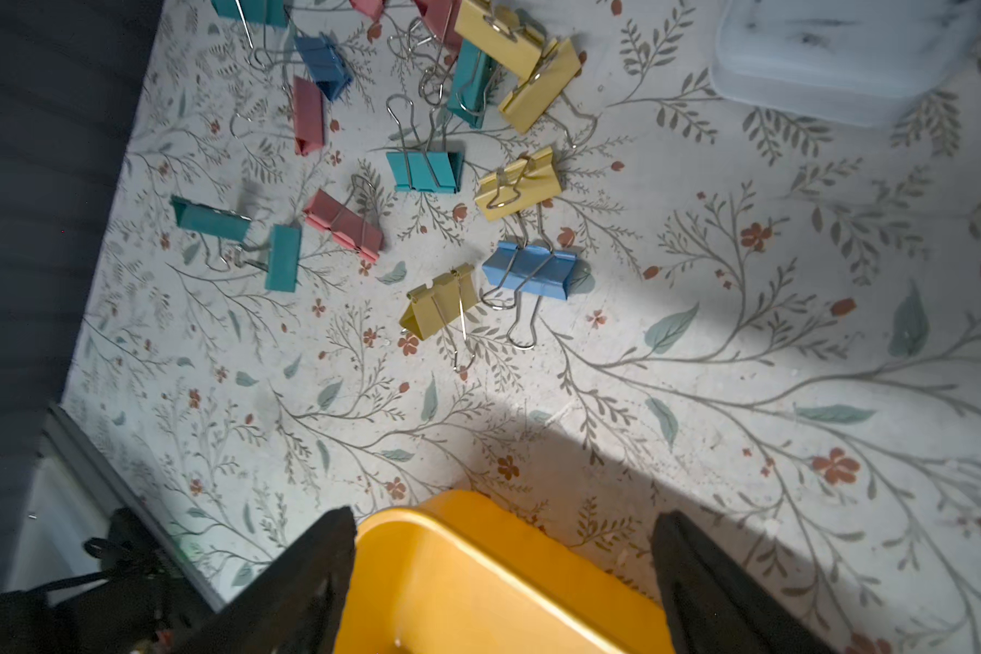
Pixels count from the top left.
Question: If the gripper slid straight sideways into the blue clip seen at [325, 64], which side of the blue clip seen at [325, 64], as the camera sees it, would take the hit, left or right?
Answer: right

Question: To slide the pale yellow folding binder clip seen at [521, 185] away from the blue clip seen at [325, 64], which way should I push it, left or right, from the camera's view?
Answer: right

